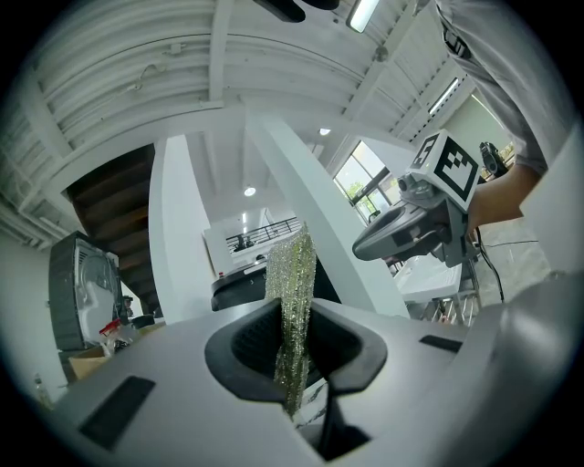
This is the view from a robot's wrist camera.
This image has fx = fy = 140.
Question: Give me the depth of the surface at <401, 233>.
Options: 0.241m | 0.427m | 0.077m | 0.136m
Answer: 0.136m

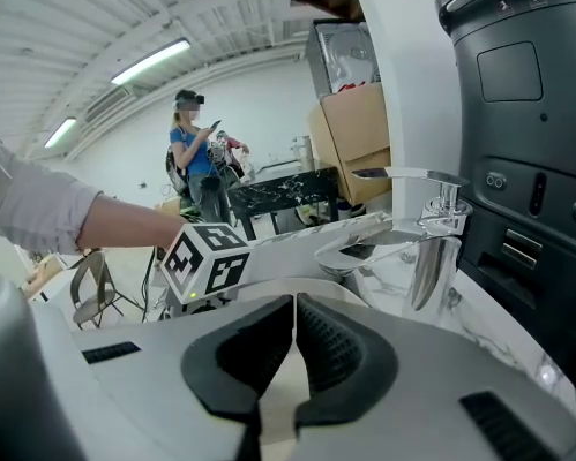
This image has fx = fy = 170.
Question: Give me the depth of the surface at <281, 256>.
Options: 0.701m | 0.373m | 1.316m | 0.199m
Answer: 0.373m

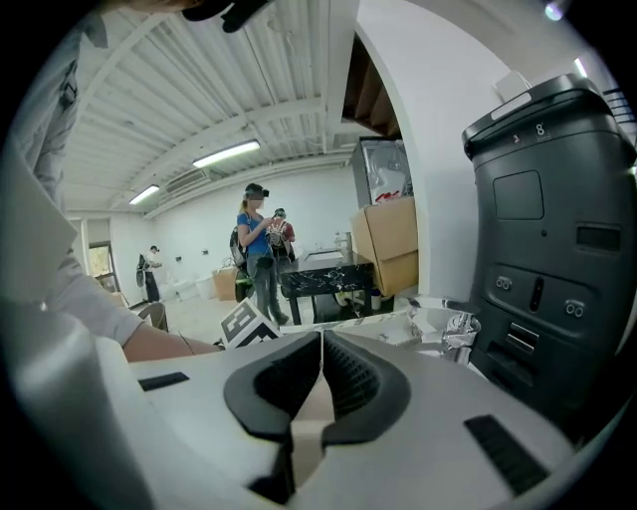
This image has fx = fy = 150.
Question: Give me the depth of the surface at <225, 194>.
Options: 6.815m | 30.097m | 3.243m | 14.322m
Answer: 3.243m

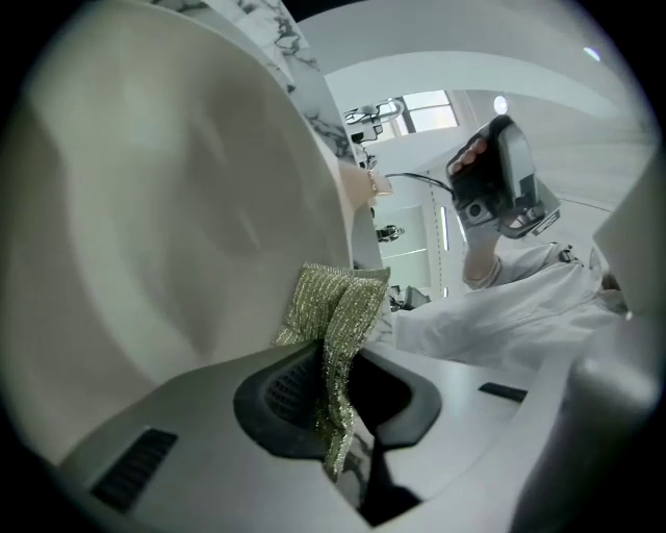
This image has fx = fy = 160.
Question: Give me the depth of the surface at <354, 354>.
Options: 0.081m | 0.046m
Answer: 0.081m

